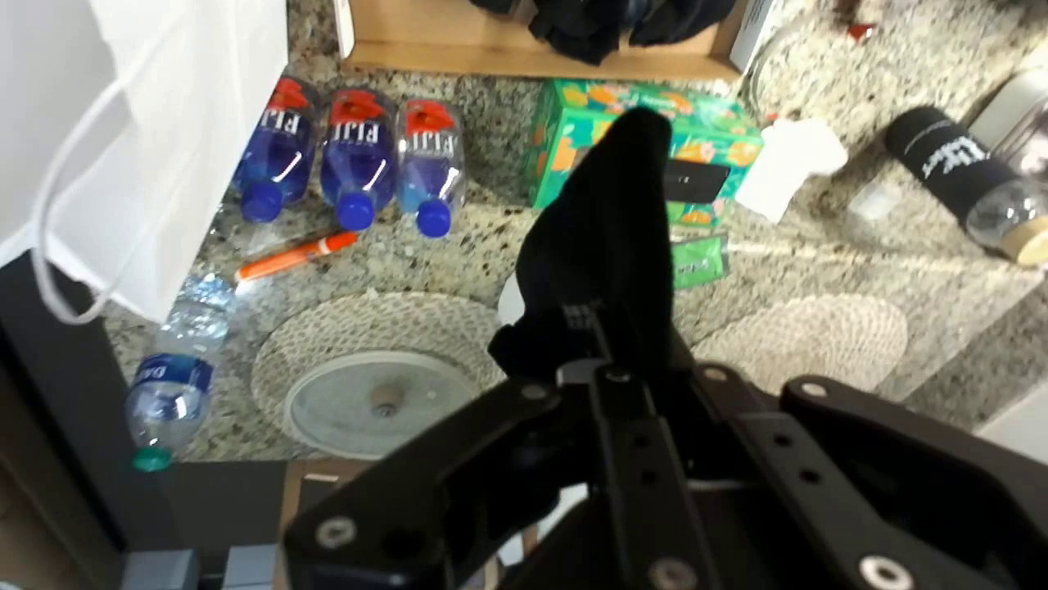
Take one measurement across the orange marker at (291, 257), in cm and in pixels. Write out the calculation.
Physical span ≈ 13.0 cm
Edge pixels: (235, 278), (358, 233)
Span in the image = √((358 − 235)² + (278 − 233)²) = 131 px
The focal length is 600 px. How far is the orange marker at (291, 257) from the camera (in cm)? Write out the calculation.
Distance from the camera = focal length × physical span ÷ span in the image = 600 × 13.0 ÷ 131 = 59.5 cm
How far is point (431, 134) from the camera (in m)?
0.568
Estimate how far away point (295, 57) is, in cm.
57.7
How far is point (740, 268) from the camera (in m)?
0.716
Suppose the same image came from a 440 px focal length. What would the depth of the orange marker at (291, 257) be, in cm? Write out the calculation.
Distance from the camera = focal length × physical span ÷ span in the image = 440 × 13.0 ÷ 131 = 43.7 cm
